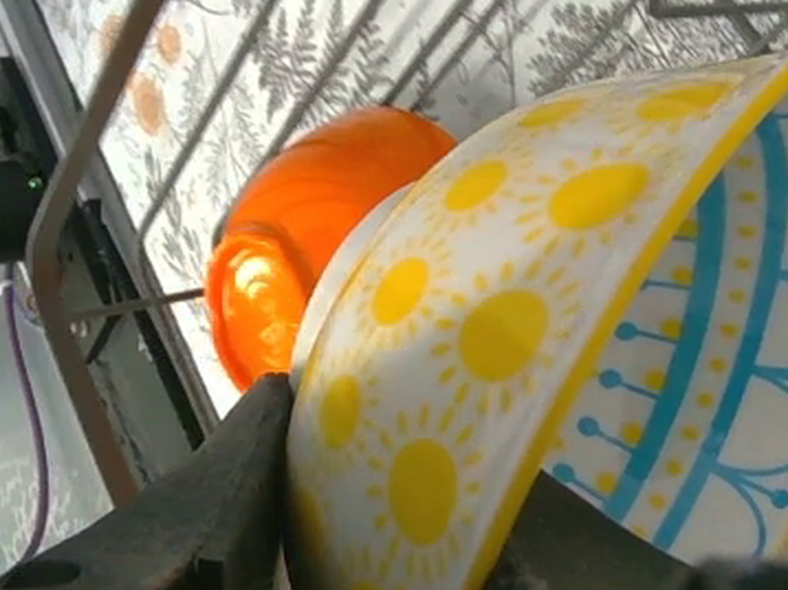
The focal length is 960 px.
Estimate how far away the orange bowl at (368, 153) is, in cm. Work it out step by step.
Physical size ≈ 9.3 cm
Edges: (215, 346), (393, 108)
Size in the image = √((393 - 215)² + (346 - 108)²) = 297 px
Depth = focal length × physical size / size in the image = 960 × 9.3 / 297 = 30.1 cm
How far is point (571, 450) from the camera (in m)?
0.17
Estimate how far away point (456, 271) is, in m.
0.09
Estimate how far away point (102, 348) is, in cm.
57.0
